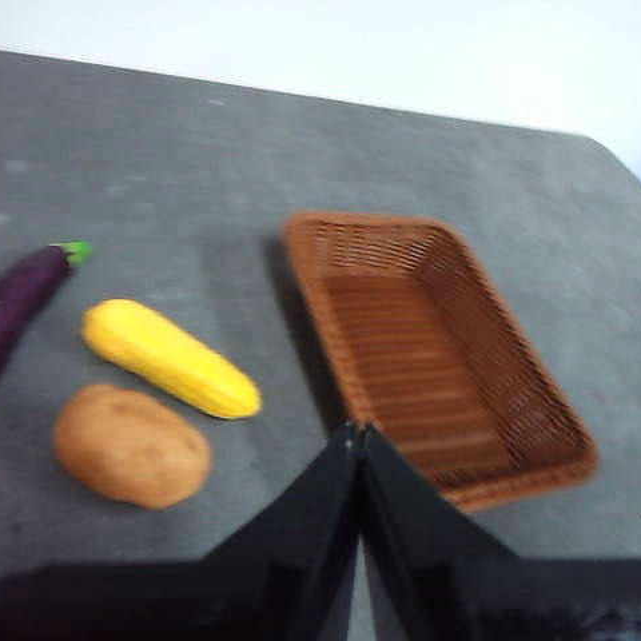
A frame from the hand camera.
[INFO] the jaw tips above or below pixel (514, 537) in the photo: Above.
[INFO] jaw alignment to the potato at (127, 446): 0.131 meters to the left, then 0.115 meters down.
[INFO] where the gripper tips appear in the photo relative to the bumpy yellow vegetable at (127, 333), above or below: Below.
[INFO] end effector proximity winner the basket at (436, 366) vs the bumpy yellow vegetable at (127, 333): The bumpy yellow vegetable.
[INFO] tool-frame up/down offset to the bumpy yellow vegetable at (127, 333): 0.081 meters down.
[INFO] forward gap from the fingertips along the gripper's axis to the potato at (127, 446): 0.182 meters.
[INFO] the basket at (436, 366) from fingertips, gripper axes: 0.070 meters to the right, then 0.160 meters down, then 0.388 meters forward.
